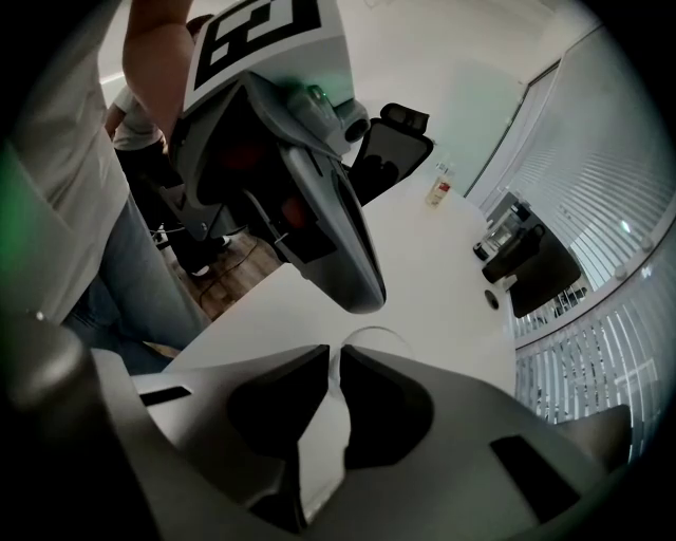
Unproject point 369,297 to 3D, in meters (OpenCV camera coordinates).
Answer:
(0.021, 0.020, 0.107)

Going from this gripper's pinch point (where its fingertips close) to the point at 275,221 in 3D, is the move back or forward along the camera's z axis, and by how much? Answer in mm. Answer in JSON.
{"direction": "back", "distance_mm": 20}

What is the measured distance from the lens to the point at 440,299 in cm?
31.0

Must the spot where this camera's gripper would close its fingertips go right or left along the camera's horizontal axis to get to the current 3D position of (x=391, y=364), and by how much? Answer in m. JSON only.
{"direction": "right", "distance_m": 0.030}

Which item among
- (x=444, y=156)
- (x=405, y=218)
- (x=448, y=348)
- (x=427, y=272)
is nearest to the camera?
(x=448, y=348)

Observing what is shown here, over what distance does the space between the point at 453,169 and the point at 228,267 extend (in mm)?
1452

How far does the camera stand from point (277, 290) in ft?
0.81

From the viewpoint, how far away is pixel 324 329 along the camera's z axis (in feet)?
0.74

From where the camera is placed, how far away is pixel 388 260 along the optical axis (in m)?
0.34

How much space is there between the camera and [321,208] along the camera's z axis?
75 mm

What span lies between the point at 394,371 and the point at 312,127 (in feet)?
0.41

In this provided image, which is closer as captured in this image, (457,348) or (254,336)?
(254,336)

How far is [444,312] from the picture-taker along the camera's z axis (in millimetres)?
291

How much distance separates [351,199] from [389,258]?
0.823 feet

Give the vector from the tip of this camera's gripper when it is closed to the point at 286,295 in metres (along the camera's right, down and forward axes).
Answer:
(-0.075, -0.011, 0.140)

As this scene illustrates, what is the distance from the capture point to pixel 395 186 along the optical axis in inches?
25.71

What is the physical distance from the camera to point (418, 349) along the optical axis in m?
0.23

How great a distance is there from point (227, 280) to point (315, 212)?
120.2cm

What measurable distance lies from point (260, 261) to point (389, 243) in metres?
1.06

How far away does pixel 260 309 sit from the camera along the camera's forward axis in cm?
22.4

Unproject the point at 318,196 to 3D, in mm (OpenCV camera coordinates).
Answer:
(-10, -36, 74)

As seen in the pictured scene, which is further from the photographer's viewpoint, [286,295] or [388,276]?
[388,276]

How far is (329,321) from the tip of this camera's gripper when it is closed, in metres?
0.13

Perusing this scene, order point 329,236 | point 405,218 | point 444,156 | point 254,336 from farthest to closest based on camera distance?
point 444,156
point 405,218
point 254,336
point 329,236

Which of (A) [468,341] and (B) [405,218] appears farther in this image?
(B) [405,218]

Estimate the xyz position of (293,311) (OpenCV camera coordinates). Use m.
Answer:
(-0.068, 0.064, 0.233)

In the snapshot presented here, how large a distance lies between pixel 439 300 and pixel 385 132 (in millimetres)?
1169
